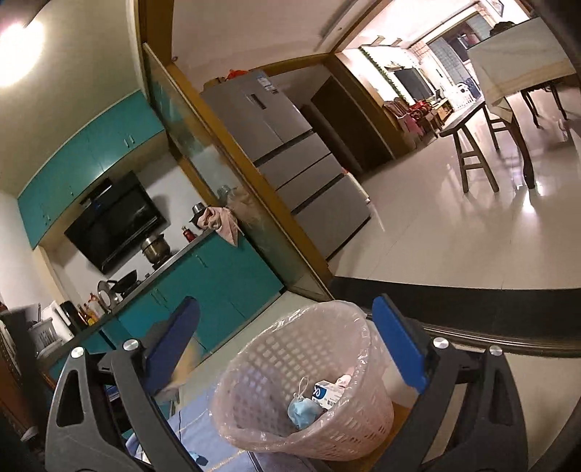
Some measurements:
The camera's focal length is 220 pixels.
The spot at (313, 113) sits 365.4 cm from the camera.
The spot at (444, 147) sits 220.0 cm from the camera.
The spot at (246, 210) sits 137.6 cm from the camera.
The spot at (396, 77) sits 340.7 cm from the camera.
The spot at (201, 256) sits 160.6 cm from the camera.
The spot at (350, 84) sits 312.1 cm from the camera.
